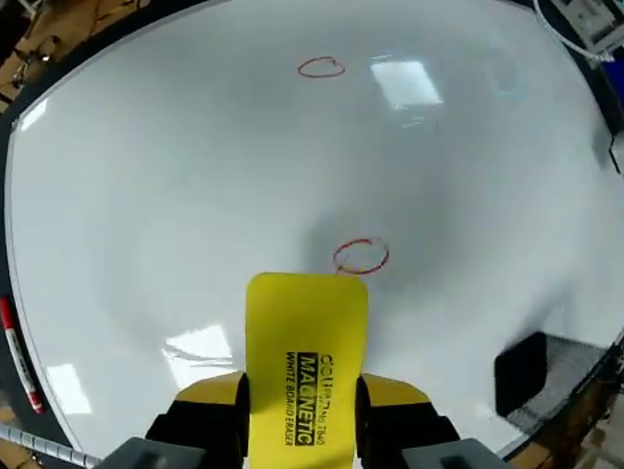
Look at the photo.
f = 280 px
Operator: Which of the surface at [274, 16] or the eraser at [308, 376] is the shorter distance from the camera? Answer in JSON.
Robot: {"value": "eraser at [308, 376]"}
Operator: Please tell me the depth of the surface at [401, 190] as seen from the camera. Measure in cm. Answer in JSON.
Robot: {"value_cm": 20.2}
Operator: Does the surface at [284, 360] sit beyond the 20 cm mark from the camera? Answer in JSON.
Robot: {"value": false}
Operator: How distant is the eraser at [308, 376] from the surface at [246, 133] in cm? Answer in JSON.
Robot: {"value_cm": 17.5}
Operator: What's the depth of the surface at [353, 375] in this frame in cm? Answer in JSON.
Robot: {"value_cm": 9.6}
